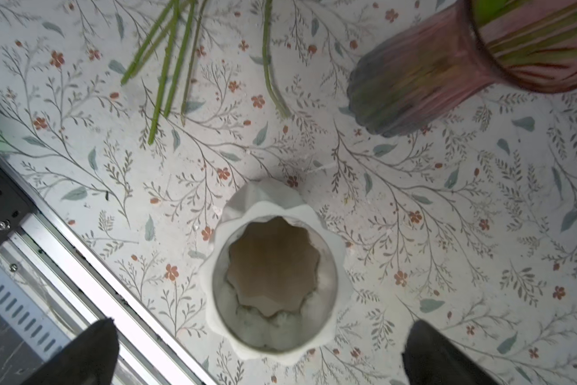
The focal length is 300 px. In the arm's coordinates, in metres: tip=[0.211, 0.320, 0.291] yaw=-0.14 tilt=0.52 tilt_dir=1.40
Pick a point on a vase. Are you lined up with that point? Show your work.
Vase: at (434, 64)
Where the gripper would land: (255, 221)
Gap right in the image ≈ 0.136 m
Gap up in the image ≈ 0.130 m
Image right, in the arm's axes = (cos(yaw), sin(yaw)) = (cos(-0.14), sin(-0.14)) = (0.990, -0.140)
Image up, in the arm's axes = (-sin(yaw), cos(yaw)) = (0.140, 0.990)
Move = gap right × image right + gap up × image up = 0.136 × (0.990, -0.140) + 0.130 × (0.140, 0.990) = (0.153, 0.110) m
New position = tip + move = (0.211, 0.320) + (0.153, 0.110) = (0.364, 0.430) m
Length of the move = √(0.153² + 0.110²) = 0.188 m
Lined up (within 0.02 m)? 0.188 ≥ 0.02, so no
